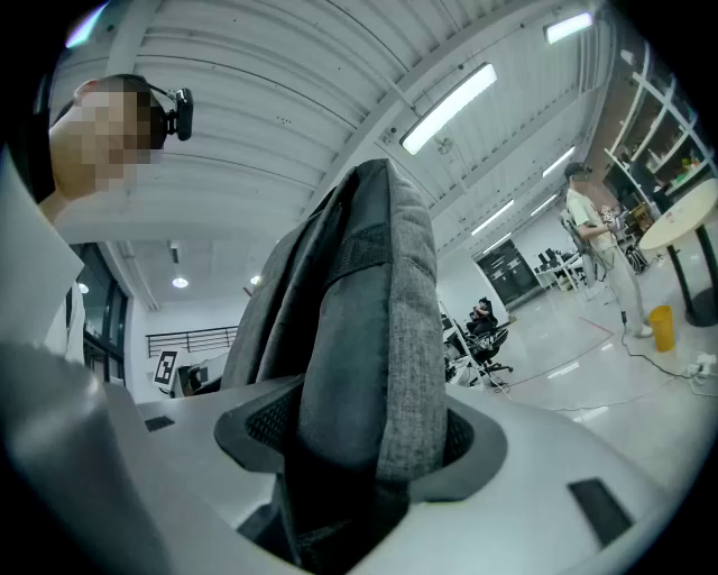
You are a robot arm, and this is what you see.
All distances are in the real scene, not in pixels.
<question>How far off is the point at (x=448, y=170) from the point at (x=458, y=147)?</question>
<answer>Straight line: 1.1 ft.</answer>
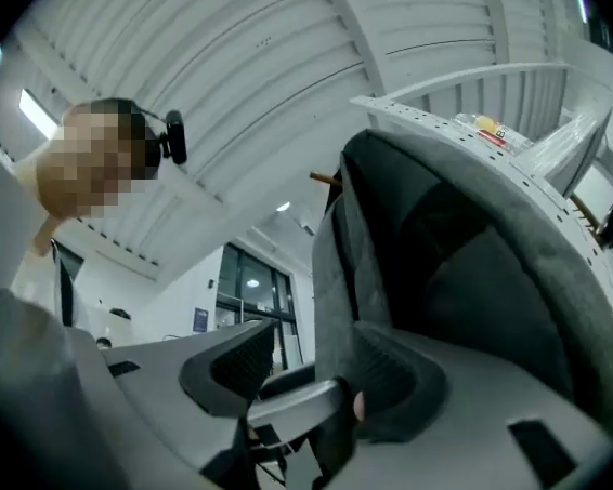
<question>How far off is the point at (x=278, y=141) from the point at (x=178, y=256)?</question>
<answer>Straight line: 6.1 ft.</answer>
